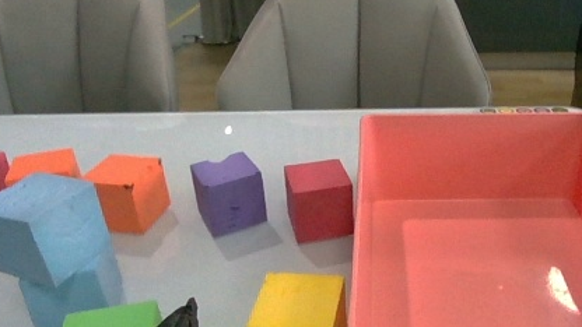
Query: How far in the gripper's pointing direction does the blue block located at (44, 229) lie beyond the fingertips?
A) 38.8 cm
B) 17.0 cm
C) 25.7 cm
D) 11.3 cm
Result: C)
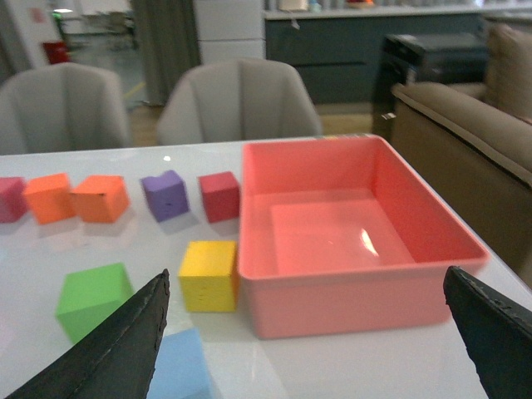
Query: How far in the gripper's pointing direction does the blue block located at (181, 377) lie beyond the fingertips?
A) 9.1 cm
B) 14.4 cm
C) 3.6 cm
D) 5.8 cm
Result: A)
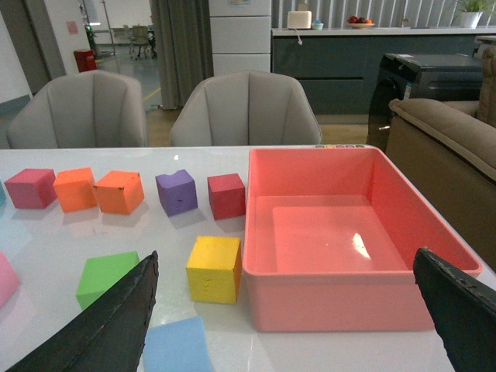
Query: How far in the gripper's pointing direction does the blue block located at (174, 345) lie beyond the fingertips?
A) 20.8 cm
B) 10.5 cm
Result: B)
